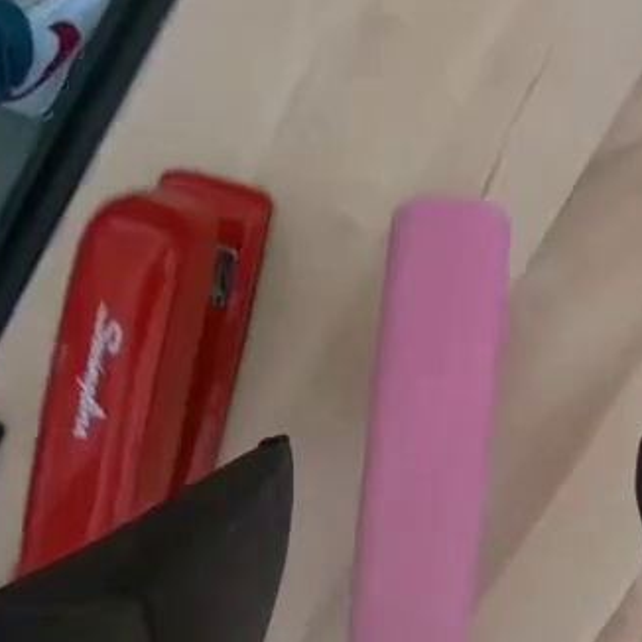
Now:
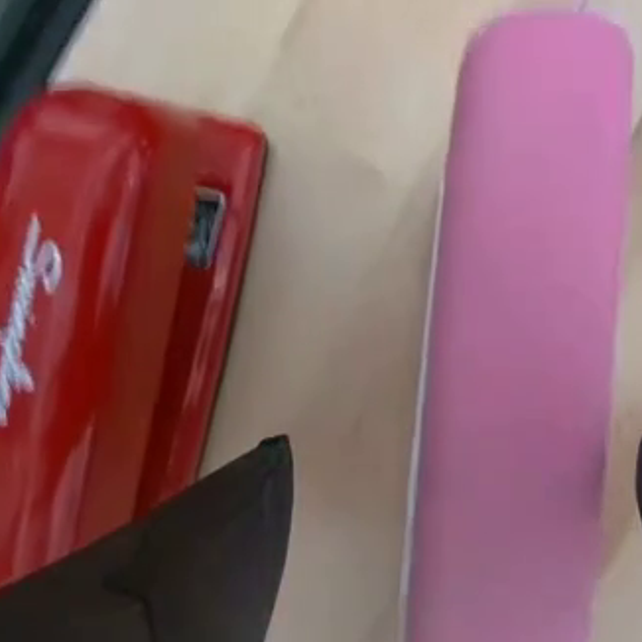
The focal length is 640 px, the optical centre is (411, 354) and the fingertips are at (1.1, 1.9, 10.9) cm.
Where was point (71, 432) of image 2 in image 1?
[129, 446]
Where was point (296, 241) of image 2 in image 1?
[294, 271]
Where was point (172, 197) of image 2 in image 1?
[197, 275]
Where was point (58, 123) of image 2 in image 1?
[116, 227]
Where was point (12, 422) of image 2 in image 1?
[90, 439]
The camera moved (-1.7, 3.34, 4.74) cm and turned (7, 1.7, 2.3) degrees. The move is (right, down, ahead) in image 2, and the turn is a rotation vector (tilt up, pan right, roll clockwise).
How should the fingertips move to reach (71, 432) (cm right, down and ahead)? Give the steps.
In image 1: (129, 446)
Lens distortion: small
With the camera's turn undone = (129, 446) rotated by (-7, -1.7, -2.3) degrees = (104, 542)
Shift in y = 542 - 432 = 110 px
Pixels from centre = 542 - 354 = 188 px
Depth = (focal length · move down - pixels from centre · move ahead) / shift = (640 · 3.34 - 188 · 4.74) / 110 = (2137.6 - 891.12) / 110 = 1246.48 / 110 = 11.3 cm
Right of the camera = (x - centre x) · depth / focal length = (71 - 411) · 11.3 / 640 = -6.0 cm
Down from the camera = (y - centre y) · depth / focal length = (432 - 354) · 11.3 / 640 = 1.4 cm
Offset = (right, down, depth) - fingertips = (-6.0, 1.4, 11.3) - (1.1, 1.9, 10.9) = (-7.1, -0.5, 0.4) cm
Between the fingers? no
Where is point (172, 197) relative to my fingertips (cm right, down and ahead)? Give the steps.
In image 1: (197, 275)
Lens distortion: small
With the camera's turn undone = (197, 275) rotated by (-7, -1.7, -2.3) degrees = (176, 362)
Shift in y = 362 - 197 = 165 px
Pixels from centre = 362 - 354 = 8 px
Depth = (focal length · move down - pixels from centre · move ahead) / shift = (640 · 3.34 - 8 · 4.74) / 165 = (2137.6 - 37.92) / 165 = 2099.68 / 165 = 12.7 cm
Right of the camera = (x - centre x) · depth / focal length = (172 - 411) · 12.7 / 640 = -4.7 cm
Down from the camera = (y - centre y) · depth / focal length = (197 - 354) · 12.7 / 640 = -3.1 cm
Offset = (right, down, depth) - fingertips = (-4.7, -3.1, 12.7) - (1.1, 1.9, 10.9) = (-5.8, -5.0, 1.8) cm
Between the fingers? no
